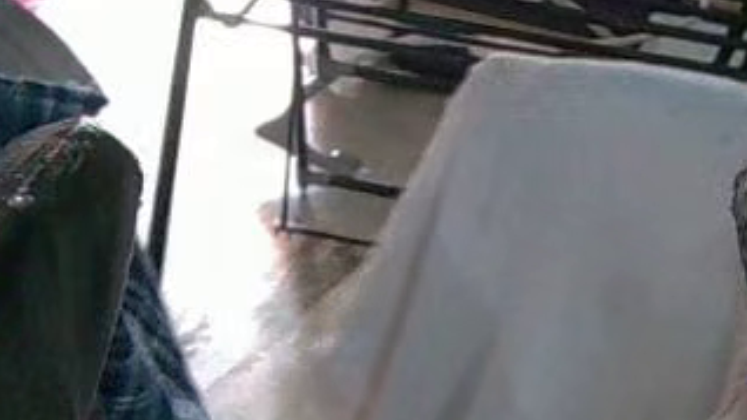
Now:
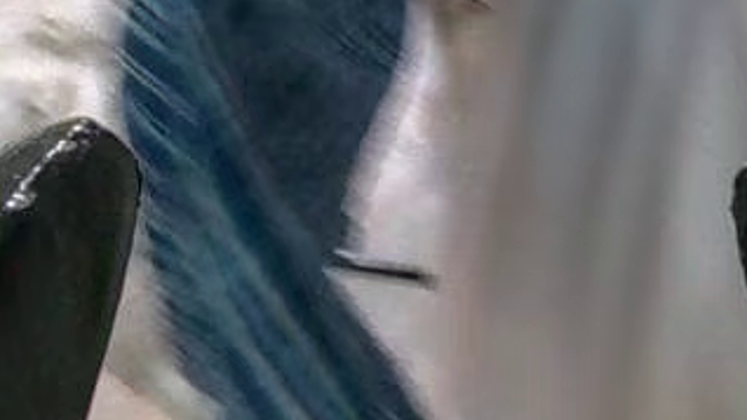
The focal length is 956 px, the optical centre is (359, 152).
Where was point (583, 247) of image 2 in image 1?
out of view
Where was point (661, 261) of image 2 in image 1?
out of view
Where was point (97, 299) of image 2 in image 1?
on the gripper
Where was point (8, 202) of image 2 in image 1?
on the gripper
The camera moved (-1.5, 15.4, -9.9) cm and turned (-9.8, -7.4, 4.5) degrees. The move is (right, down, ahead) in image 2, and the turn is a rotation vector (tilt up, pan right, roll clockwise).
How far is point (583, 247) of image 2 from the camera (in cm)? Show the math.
In image 1: out of view, so can't triangulate
Estimated depth ≈ 49.7 cm
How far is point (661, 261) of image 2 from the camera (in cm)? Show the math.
In image 1: out of view, so can't triangulate
Estimated depth ≈ 44.4 cm
